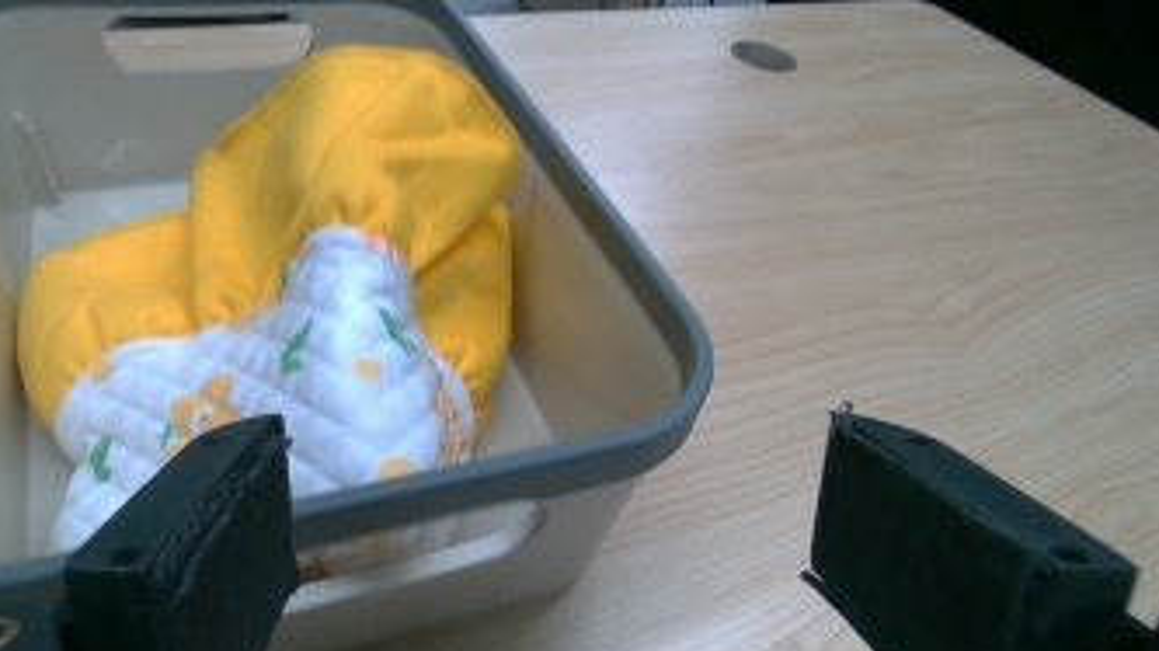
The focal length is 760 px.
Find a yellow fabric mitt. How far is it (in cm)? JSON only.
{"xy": [304, 301], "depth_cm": 19.8}
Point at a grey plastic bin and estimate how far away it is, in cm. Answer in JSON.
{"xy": [43, 134], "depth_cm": 31.3}
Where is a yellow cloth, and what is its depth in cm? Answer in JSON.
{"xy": [370, 147], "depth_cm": 21.1}
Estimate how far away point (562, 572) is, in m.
0.223
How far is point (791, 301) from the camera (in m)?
0.357
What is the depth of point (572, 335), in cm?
25.2
